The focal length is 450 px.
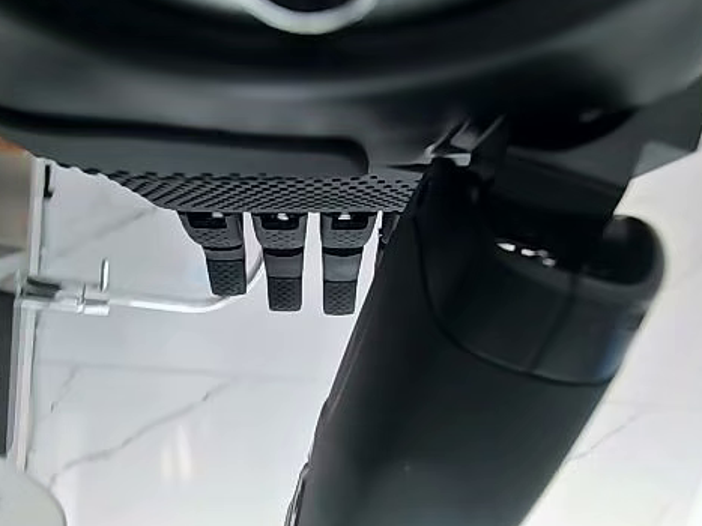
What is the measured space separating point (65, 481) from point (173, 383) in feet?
0.709

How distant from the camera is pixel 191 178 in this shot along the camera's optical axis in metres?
0.082

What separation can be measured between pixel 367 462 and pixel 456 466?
0.040ft

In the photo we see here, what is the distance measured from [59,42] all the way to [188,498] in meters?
0.865

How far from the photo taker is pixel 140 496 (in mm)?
713

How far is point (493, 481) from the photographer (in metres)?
0.062

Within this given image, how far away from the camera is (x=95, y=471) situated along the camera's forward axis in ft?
2.220

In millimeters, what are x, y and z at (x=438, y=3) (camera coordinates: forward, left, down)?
(47, -8, -25)

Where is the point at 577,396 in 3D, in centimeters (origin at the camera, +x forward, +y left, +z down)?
(5.7, -2.8, 1.6)

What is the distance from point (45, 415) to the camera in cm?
63.8

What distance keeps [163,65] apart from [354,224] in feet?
0.338

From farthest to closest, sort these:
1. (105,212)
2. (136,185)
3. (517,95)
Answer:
(105,212) → (136,185) → (517,95)

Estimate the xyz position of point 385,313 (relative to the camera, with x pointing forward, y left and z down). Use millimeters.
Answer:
(61, -4, 7)

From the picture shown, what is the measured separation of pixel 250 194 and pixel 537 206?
0.061 m

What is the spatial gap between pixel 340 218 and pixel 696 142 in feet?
0.330

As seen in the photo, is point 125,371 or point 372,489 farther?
point 125,371

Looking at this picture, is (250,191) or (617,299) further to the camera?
(250,191)

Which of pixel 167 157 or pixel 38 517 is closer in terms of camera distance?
pixel 167 157

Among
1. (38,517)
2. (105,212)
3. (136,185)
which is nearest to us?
(136,185)

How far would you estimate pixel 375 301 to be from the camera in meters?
0.064

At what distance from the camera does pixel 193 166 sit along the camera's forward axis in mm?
65

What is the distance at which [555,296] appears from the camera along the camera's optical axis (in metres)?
0.053

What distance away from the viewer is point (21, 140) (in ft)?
0.197
